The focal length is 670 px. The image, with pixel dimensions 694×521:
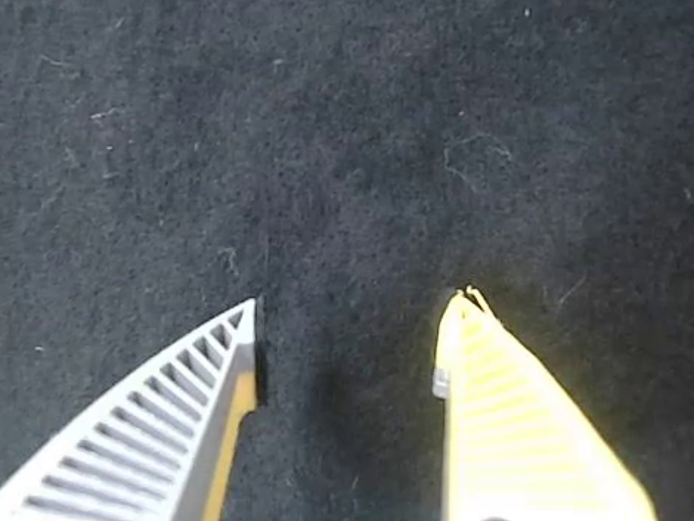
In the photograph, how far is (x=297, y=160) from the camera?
143 millimetres

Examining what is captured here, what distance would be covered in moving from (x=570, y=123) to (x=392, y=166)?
3.6cm

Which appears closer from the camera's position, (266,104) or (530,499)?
(530,499)

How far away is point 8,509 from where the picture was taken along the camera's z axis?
0.079 metres

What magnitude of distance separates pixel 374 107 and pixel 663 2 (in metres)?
0.061

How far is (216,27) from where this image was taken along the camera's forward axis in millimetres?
148

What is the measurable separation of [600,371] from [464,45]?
7.0 cm

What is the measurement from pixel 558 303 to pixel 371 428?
4.4 centimetres

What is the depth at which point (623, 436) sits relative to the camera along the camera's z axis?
13.2cm

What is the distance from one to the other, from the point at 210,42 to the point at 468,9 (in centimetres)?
5.7

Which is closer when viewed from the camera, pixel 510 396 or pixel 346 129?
pixel 510 396

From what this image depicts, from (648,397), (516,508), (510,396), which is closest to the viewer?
(516,508)

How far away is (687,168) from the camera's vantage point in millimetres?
134

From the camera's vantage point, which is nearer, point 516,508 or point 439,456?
point 516,508

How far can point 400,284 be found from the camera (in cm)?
13.9

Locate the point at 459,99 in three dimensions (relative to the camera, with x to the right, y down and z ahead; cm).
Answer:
(2.3, -3.4, 14.0)

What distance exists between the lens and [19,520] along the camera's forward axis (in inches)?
3.00

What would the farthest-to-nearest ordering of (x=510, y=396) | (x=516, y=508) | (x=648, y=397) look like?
(x=648, y=397)
(x=510, y=396)
(x=516, y=508)

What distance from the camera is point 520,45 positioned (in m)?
0.140

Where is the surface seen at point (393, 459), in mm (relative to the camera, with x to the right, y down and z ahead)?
(9, 39, 136)

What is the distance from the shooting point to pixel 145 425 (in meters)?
0.096

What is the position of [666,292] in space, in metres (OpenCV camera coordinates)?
(0.060, 0.006, 0.133)

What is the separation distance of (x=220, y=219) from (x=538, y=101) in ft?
0.231
